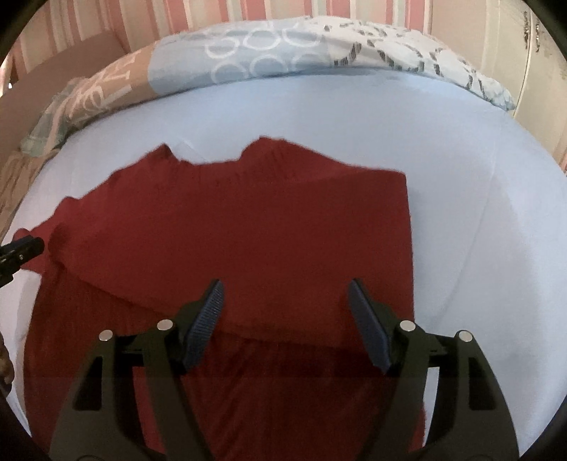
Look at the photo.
How far is pixel x=422, y=69 from me, looking through this camera?
38.2 cm

What's the front-to-back distance from pixel x=291, y=412 to pixel x=199, y=111, relative to the camera?
26.3 cm

Along the viewing direction, how far away is pixel x=351, y=89?
36.3 cm

need distance pixel x=199, y=111 to pixel x=361, y=188
34.3 cm

Range to pixel x=318, y=323?
12.0 cm

